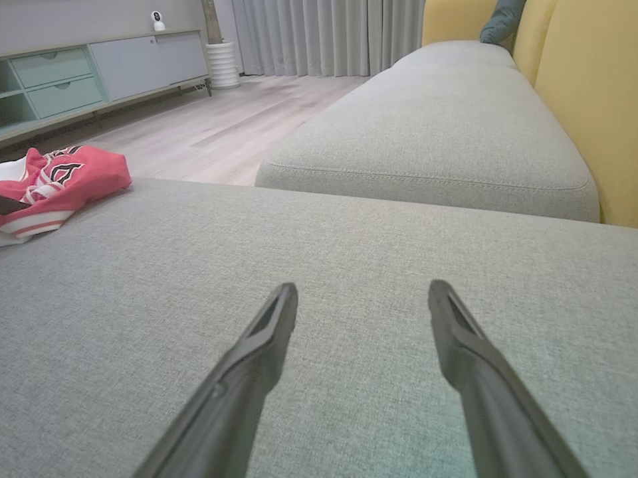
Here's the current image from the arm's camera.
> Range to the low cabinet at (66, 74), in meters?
2.007 m.
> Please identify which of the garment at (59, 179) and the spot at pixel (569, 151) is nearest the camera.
The garment at (59, 179).
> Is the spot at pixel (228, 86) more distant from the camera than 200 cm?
Yes.
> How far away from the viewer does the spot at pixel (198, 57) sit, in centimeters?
288.8 cm.
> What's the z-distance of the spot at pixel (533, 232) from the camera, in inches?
10.3 in.
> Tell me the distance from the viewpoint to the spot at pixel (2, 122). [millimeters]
1892 mm.
